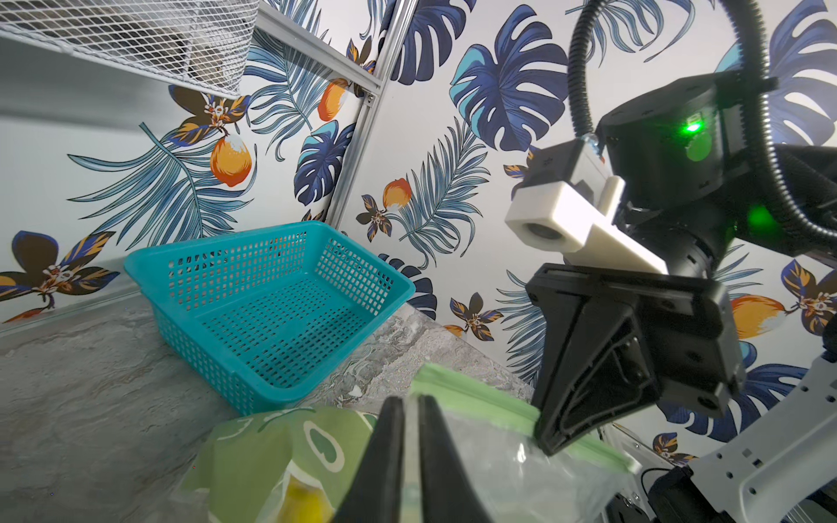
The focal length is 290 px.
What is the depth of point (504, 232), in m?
0.677
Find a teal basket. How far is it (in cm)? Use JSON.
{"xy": [268, 302], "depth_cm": 51.2}
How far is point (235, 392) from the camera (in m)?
0.315
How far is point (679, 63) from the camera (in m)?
0.515
